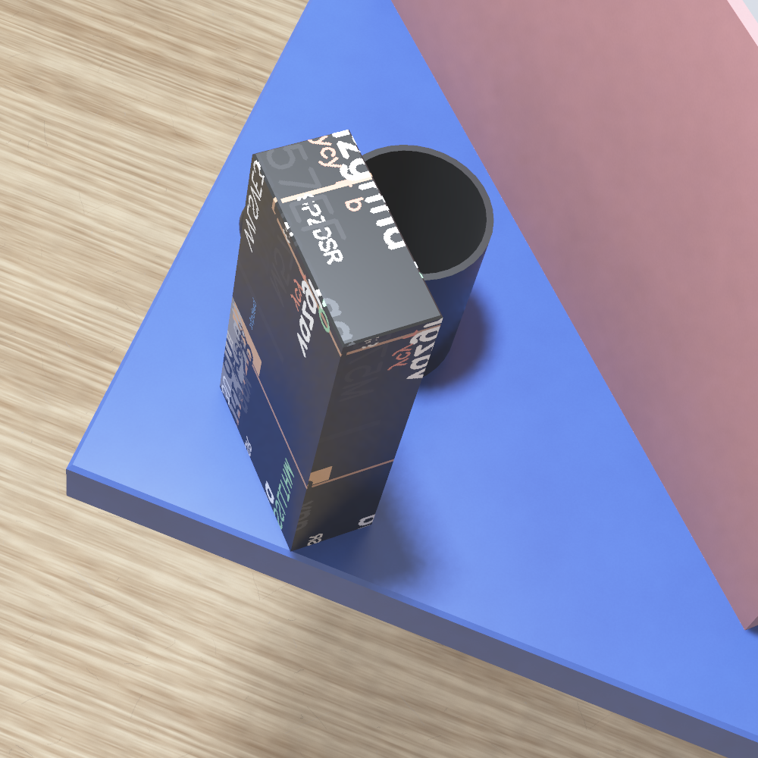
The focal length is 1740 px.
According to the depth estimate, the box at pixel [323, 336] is fifty-nine centimetres from the camera.
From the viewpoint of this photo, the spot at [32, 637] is one hundred sixty-six centimetres away.
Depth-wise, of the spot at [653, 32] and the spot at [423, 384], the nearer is the spot at [653, 32].
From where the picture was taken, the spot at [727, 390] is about sixty-eight centimetres away.
